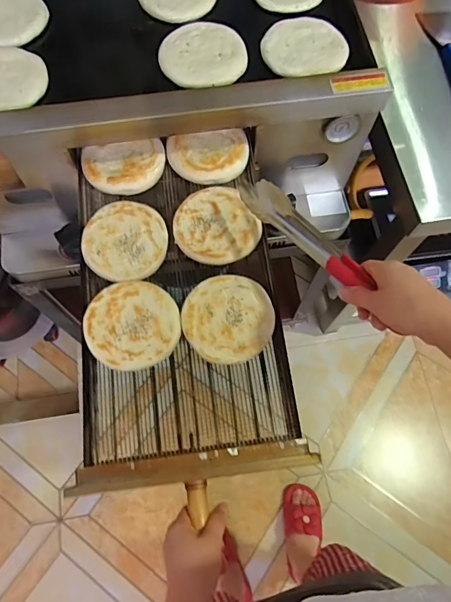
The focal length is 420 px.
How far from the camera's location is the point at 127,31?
26.89 inches

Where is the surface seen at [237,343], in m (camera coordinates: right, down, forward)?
(0.016, 0.058, 0.576)

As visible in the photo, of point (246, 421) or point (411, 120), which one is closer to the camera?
point (246, 421)

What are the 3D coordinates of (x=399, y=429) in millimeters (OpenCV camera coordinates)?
(545, 404, 1328)

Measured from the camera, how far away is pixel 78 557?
117.8 centimetres

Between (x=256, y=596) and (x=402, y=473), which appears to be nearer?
(x=256, y=596)

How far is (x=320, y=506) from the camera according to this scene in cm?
121.1

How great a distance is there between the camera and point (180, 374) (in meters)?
0.59

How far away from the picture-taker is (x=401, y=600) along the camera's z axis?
11.42 inches

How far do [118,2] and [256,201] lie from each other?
0.43m

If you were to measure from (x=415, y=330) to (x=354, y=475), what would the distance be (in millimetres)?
1023

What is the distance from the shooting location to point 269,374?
0.59 m

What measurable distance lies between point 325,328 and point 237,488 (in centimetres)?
56.1

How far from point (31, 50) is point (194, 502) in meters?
0.69

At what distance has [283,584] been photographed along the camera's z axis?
1160mm

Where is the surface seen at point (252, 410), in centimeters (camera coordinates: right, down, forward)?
(3.6, 15.0, 58.0)

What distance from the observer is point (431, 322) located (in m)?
0.39

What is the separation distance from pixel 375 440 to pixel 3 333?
1183mm

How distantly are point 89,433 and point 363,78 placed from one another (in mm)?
615

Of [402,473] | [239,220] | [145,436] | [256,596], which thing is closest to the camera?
[145,436]

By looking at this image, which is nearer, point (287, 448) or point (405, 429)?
point (287, 448)

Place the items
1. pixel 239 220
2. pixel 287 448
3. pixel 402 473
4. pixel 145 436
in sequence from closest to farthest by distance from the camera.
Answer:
pixel 287 448 → pixel 145 436 → pixel 239 220 → pixel 402 473

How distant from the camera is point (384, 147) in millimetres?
766
